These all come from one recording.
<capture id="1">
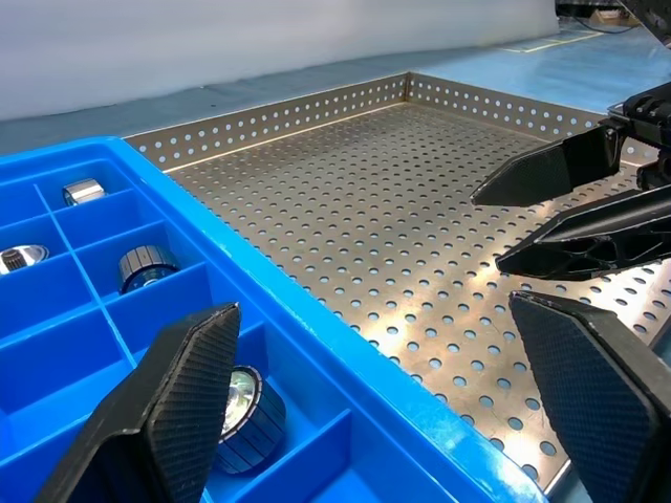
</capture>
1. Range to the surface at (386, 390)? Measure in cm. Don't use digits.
Thirteen centimetres
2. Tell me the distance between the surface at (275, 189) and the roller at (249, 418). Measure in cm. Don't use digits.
Twenty-five centimetres
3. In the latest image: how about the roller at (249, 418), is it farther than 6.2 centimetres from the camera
Yes
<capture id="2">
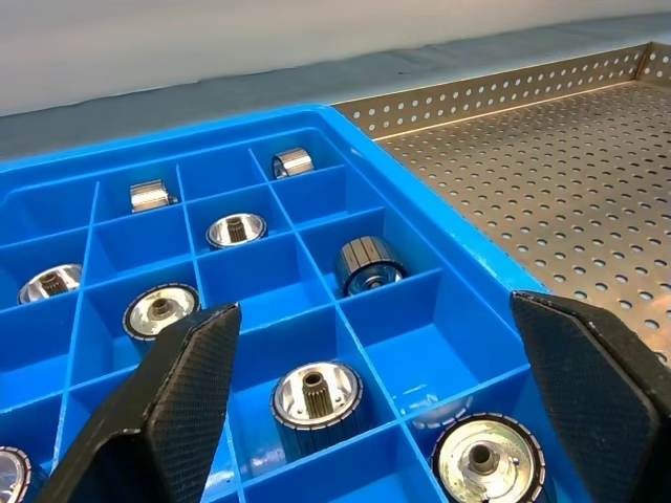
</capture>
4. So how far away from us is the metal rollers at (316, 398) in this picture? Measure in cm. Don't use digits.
Fifteen centimetres
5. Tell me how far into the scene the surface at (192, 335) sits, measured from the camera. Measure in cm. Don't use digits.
Eight centimetres
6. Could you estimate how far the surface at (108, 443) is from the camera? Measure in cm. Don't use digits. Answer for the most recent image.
Six centimetres
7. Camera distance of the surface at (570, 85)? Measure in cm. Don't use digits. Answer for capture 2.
Forty-five centimetres
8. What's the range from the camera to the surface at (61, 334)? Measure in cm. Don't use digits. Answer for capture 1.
Eighteen centimetres
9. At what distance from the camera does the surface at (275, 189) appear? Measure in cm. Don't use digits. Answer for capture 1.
Thirty-seven centimetres
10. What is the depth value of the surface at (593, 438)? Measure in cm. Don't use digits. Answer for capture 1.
Seven centimetres
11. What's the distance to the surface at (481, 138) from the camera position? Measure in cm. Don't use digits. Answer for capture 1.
Forty-seven centimetres
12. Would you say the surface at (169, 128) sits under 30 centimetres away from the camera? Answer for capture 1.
No
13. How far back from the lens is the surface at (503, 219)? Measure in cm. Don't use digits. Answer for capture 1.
Thirty-two centimetres
